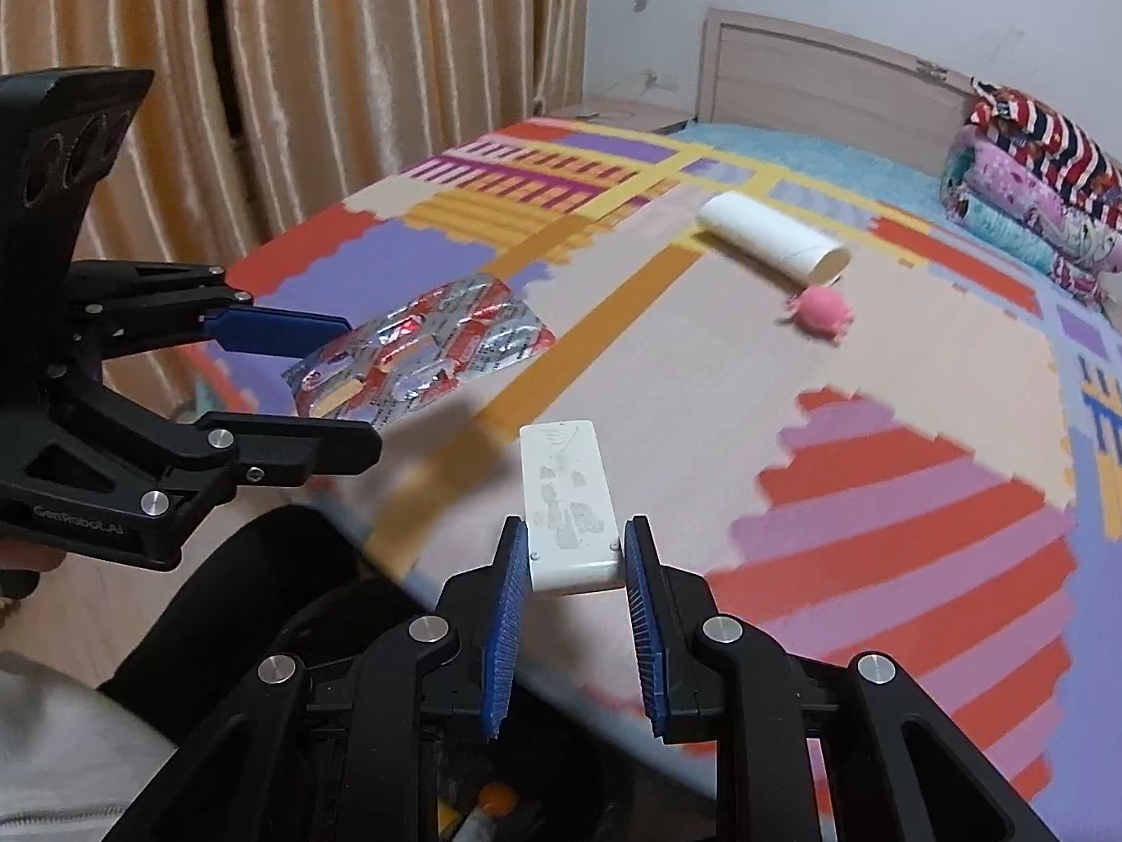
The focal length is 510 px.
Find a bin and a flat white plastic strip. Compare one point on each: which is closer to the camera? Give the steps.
Bin: at (472, 816), depth ≈ 29.8 cm
Flat white plastic strip: at (570, 512), depth ≈ 13.1 cm
Compare the depths: 13.1 < 29.8
Closer to the camera: flat white plastic strip
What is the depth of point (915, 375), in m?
0.245
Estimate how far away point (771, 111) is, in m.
1.640
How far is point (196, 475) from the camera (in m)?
0.094
